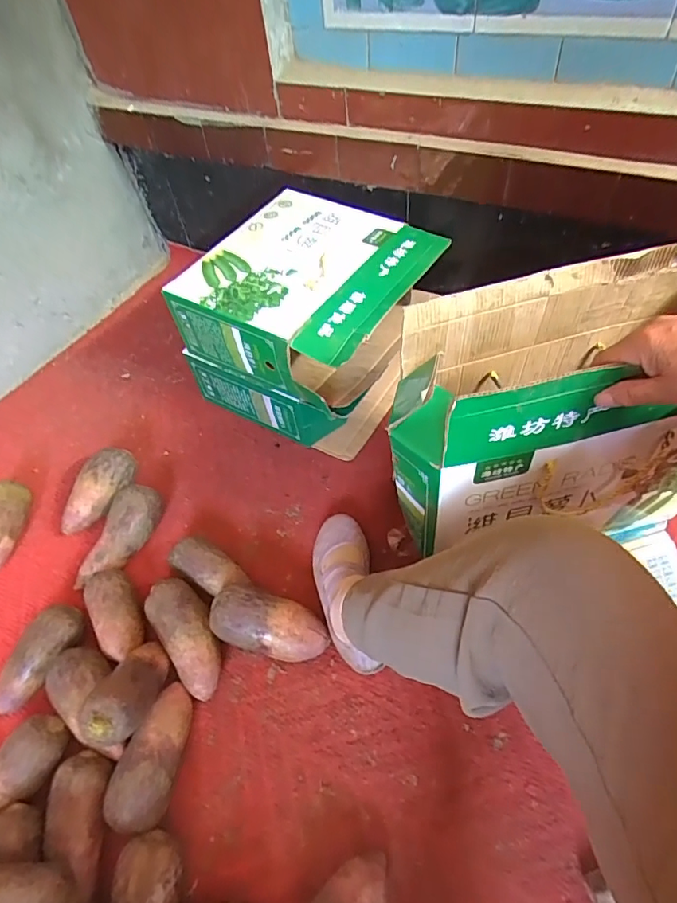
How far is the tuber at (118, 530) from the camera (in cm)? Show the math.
Endpoints: (134, 483), (82, 588)
Real size: about 19.4 cm
Size in the image = sqrt((134 - 82)^2 + (588 - 483)^2) = 117 px
Focal length: about 500 px
Depth = focal length * real size / size in the image = 500 * 19.4 / 117 = 82.9 cm
